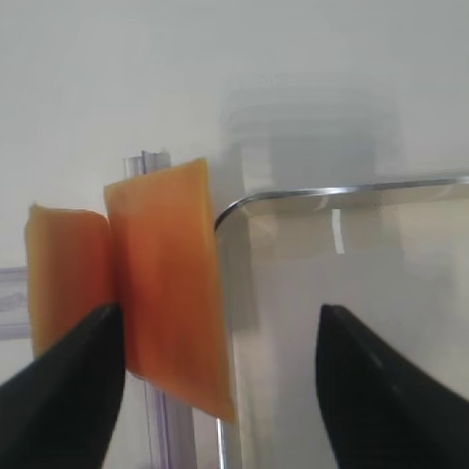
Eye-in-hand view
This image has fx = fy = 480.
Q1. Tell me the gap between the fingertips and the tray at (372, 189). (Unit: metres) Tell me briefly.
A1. About 0.128 metres.

